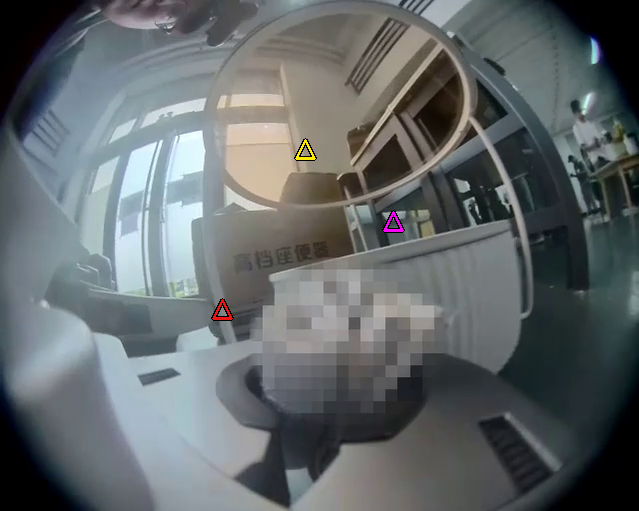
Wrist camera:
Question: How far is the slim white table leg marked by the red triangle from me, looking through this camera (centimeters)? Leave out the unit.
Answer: 16.4

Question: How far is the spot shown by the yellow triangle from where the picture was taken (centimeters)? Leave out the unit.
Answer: 153.0

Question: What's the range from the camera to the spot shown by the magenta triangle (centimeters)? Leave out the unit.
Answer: 127.2

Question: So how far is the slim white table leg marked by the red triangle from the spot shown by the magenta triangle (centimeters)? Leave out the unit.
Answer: 140.1

